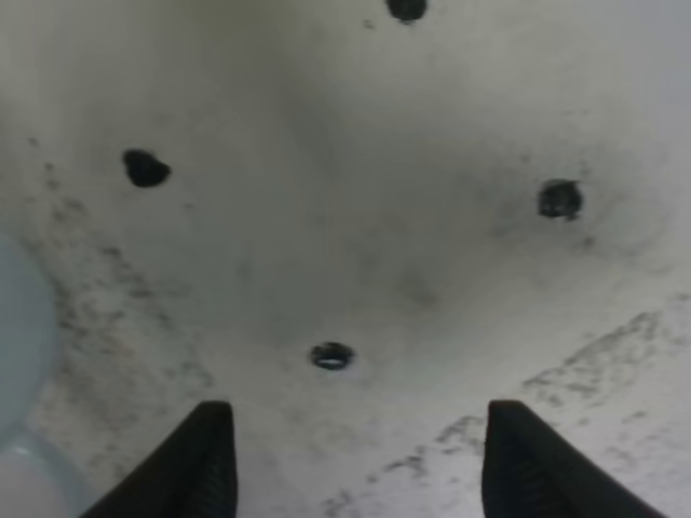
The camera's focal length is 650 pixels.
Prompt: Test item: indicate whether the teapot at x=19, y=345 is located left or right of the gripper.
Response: left

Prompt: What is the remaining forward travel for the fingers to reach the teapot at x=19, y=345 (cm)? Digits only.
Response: 5.0

